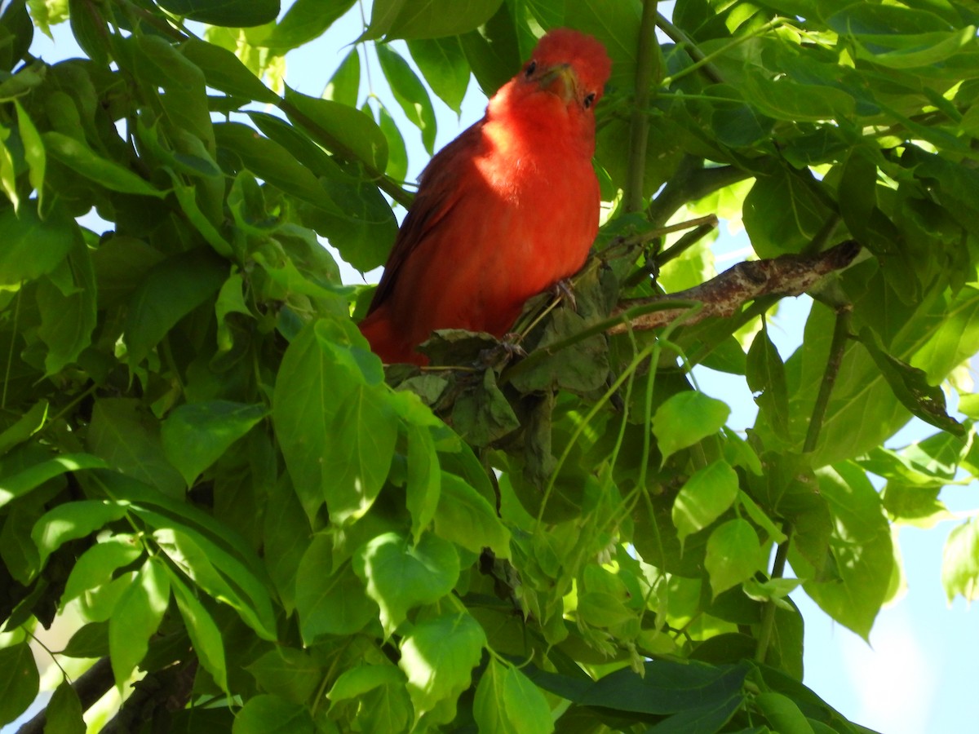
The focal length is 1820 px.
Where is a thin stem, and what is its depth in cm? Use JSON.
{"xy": [595, 329], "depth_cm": 70.4}
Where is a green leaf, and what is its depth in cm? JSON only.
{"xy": [333, 419], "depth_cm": 58.3}
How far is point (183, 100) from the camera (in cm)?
65.5
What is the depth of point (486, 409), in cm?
72.1
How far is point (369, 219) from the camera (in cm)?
90.2
